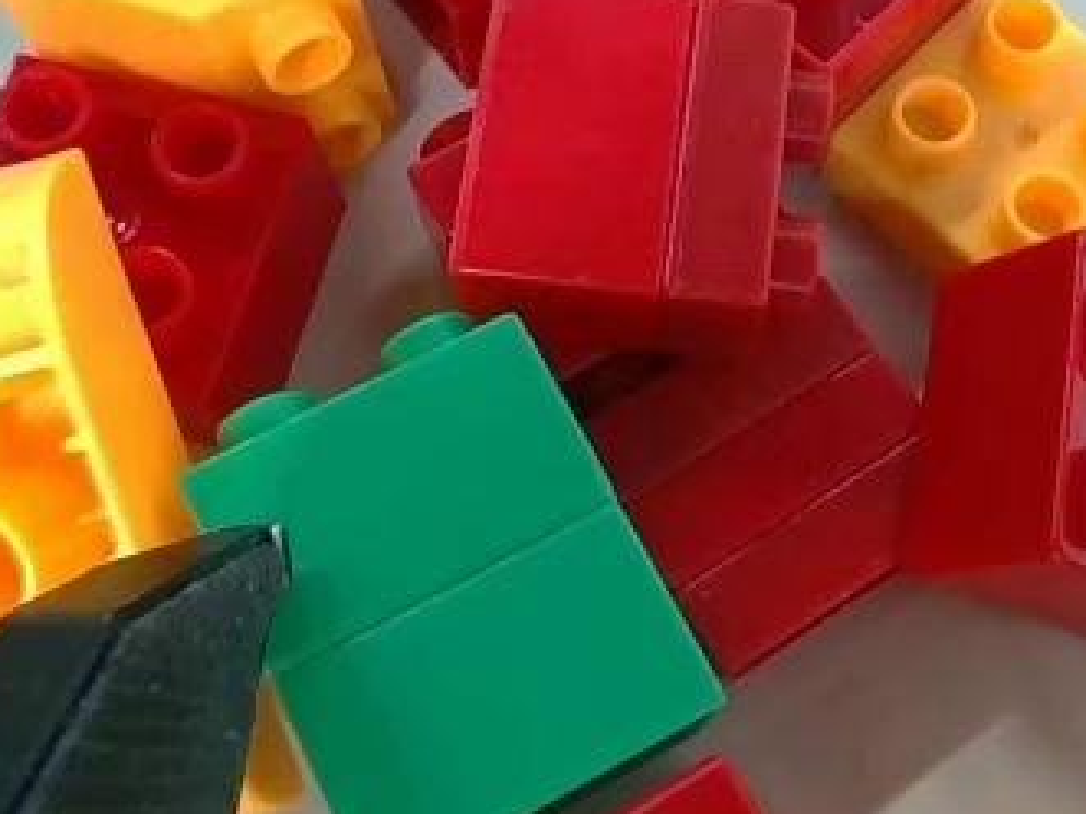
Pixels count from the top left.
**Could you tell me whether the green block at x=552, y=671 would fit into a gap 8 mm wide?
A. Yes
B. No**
B

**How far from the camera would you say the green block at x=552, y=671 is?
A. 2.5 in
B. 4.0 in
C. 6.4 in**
B

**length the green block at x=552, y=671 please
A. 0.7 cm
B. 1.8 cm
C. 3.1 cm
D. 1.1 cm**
C

